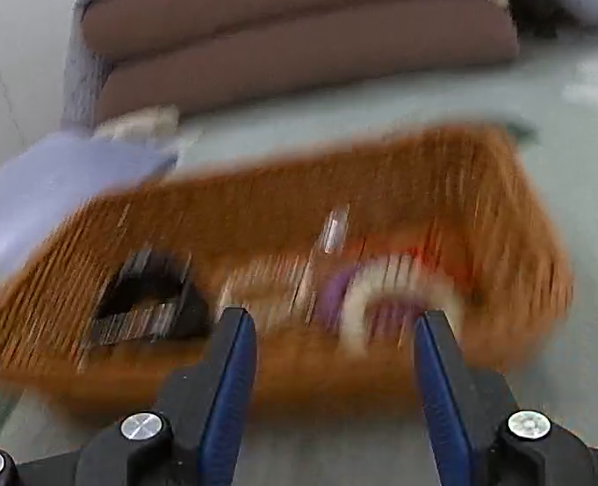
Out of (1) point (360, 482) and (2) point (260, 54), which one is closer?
(1) point (360, 482)

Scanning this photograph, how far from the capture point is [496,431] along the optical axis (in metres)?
0.079

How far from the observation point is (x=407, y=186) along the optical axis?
0.321 metres

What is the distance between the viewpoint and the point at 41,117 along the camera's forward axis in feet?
4.712

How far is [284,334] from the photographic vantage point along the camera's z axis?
26.3 centimetres

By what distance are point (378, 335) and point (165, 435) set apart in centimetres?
15.6

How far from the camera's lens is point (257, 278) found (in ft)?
0.976

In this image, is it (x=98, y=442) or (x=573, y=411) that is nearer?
(x=98, y=442)

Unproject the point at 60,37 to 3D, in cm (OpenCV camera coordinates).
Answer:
(-76.4, -62.4, 149.4)

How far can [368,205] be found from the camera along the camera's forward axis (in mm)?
329

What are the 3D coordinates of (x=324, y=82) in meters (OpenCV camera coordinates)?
(0.032, -0.207, 0.675)

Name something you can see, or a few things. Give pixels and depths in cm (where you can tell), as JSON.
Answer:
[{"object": "cream ring", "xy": [392, 292]}, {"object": "purple ring", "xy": [339, 292]}, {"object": "orange wicker basket", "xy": [479, 173], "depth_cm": 28.5}]

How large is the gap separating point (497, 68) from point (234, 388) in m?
0.608

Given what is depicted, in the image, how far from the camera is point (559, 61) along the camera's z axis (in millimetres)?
567

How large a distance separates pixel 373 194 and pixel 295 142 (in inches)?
9.40

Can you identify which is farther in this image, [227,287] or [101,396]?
[227,287]

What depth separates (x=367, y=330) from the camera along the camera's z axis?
0.741ft

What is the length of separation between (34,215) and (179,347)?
0.302 meters
